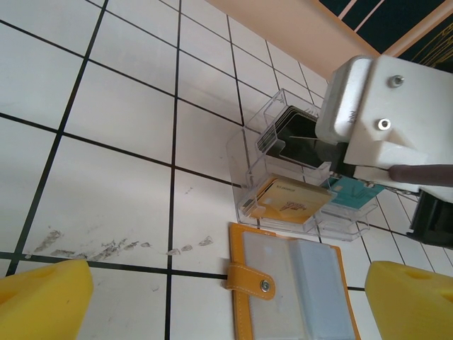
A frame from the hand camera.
the teal card seen at (354, 191) lateral offset from jaws (centimeters) ... right 15.5
forward gap from fingertips along the gripper's axis to the teal card seen at (354, 191) (centimeters) ... 22.6
